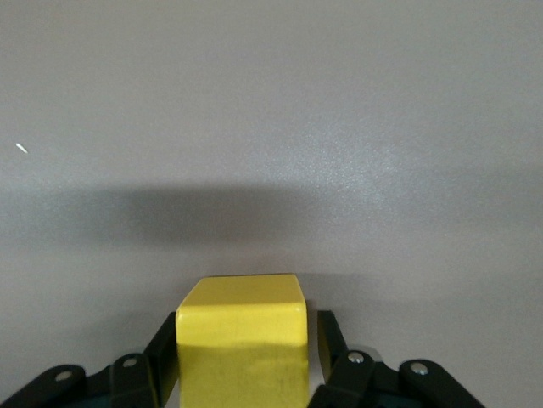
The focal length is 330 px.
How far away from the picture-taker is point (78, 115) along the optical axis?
0.165 meters

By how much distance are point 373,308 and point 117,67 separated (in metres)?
0.179

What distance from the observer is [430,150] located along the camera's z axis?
6.58 inches

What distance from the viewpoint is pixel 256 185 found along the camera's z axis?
0.167 m

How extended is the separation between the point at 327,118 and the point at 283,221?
57 millimetres

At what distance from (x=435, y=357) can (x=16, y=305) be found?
0.218 metres

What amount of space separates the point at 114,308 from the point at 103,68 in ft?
0.399

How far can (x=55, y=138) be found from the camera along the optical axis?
0.541 feet

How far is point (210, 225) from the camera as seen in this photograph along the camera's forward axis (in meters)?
0.167

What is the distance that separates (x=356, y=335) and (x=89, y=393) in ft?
0.397

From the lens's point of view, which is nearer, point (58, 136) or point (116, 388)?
point (116, 388)

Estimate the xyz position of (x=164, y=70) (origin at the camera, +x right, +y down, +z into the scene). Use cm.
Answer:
(-5.5, -6.8, 16.5)

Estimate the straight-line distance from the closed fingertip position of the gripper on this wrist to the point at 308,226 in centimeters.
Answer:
5.7

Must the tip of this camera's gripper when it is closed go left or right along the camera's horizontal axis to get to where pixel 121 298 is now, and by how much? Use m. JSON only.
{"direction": "left", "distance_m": 0.067}

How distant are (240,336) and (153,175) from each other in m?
0.091

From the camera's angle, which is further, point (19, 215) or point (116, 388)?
point (19, 215)

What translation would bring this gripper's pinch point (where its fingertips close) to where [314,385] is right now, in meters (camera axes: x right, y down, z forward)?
(0.032, 0.034, 0.007)

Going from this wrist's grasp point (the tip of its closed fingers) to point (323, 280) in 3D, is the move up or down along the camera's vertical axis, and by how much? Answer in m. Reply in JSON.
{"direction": "up", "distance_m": 0.022}

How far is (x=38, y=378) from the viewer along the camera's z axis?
0.103 metres

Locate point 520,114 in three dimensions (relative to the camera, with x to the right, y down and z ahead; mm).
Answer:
(127, -47, 167)

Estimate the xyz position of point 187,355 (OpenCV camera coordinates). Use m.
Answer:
(-0.032, 0.056, 0.123)

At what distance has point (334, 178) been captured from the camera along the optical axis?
167 mm

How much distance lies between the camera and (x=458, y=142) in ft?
0.549

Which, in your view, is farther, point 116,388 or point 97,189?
point 97,189

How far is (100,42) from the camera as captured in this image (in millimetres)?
164
